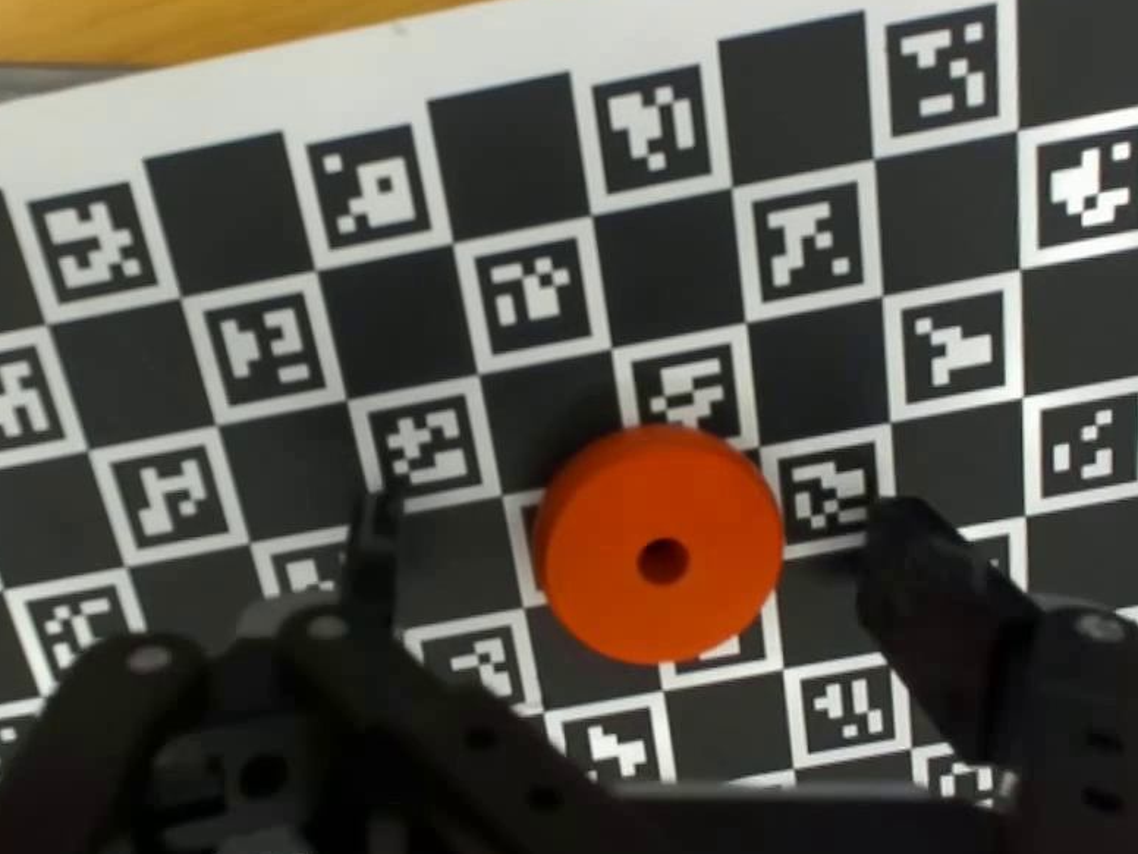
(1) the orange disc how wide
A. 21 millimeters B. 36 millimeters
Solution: B
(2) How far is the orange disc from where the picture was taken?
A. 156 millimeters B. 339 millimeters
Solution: A
